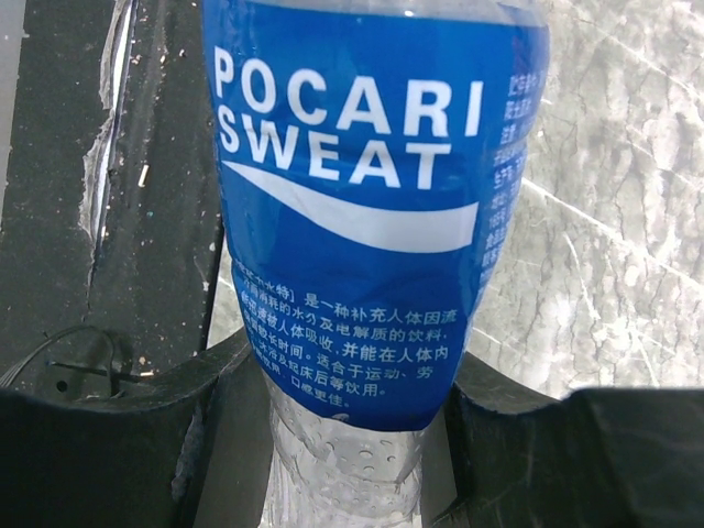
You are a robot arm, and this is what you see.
Question: Compute the depth of pixel (473, 343) in camera coordinates.
a: 0.219 m
b: 0.107 m
Answer: a

Question: How far does pixel (605, 73) lie from the point of view of this shot?
a: 0.207 m
b: 0.101 m
Answer: a

Question: How much distance lies between pixel (69, 162) and pixel (367, 184), point to point?
a: 0.229 m
b: 0.425 m
Answer: a

Question: From pixel (605, 73), how far is pixel (473, 343)?
a: 0.086 m
b: 0.147 m
c: 0.252 m
Answer: b

Question: Is pixel (367, 184) nearer to the camera than pixel (114, 182), or the other way round?
a: pixel (367, 184)
b: pixel (114, 182)
Answer: a

Question: Let me know the depth of pixel (143, 289).
a: 0.803 m
b: 0.425 m
c: 0.225 m
d: 0.119 m
Answer: c

Question: Guess how far pixel (69, 162) is from the lens.
a: 0.220 m
b: 0.118 m
Answer: a

